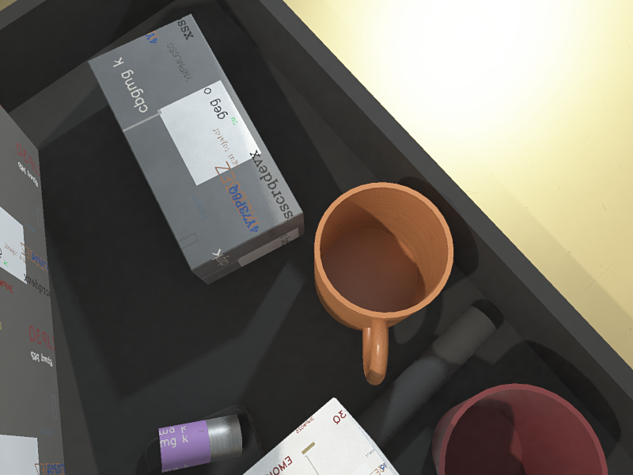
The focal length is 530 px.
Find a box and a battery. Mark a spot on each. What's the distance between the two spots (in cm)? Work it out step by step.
Box: at (198, 150), depth ≈ 36.2 cm
Battery: at (199, 442), depth ≈ 33.1 cm
Offset across the image ≈ 18.7 cm
Depth offset = 36.2 - 33.1 = 3.1 cm
Total distance = sqrt(offset across the image^2 + depth offset^2) = sqrt(18.7^2 + 3.1^2) = 19.0 cm
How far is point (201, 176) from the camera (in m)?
0.357
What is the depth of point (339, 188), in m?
0.415
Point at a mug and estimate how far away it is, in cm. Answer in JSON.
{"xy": [380, 263], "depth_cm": 39.6}
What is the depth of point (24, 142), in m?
0.356
